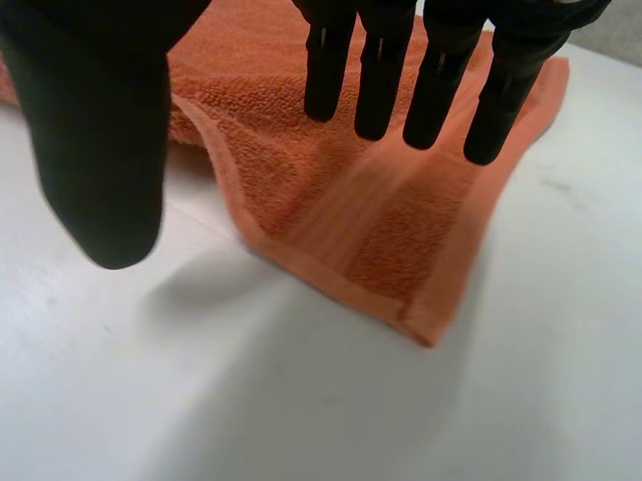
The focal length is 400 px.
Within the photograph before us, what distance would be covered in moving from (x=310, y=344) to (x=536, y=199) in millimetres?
161

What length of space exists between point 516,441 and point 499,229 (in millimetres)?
101

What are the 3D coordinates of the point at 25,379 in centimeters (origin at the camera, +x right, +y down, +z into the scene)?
(-7.8, 3.8, 10.5)

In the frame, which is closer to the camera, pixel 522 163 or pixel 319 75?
pixel 319 75

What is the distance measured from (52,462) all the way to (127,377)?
24 mm

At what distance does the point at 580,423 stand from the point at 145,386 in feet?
0.447

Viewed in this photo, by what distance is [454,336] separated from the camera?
0.460ft

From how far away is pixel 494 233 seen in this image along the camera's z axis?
0.187 meters

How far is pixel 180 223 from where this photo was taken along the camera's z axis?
15.0 centimetres

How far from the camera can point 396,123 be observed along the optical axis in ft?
0.737

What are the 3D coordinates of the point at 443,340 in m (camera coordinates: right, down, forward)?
(0.044, 0.036, 0.138)

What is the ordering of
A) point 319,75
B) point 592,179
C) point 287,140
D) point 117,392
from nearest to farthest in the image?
point 117,392 < point 319,75 < point 287,140 < point 592,179

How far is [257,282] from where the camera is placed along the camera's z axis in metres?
0.138

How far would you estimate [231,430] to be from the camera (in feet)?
0.346

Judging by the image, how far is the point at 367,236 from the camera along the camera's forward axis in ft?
0.541

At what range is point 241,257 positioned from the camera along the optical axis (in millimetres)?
145

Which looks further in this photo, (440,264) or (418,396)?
(440,264)

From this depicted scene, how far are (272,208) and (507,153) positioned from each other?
157 millimetres

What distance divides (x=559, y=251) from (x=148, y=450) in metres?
0.189

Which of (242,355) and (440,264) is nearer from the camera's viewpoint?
(242,355)

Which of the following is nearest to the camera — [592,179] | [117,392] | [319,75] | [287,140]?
[117,392]

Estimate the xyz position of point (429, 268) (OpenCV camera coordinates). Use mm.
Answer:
(45, 12, 159)

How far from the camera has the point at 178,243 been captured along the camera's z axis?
0.471 feet
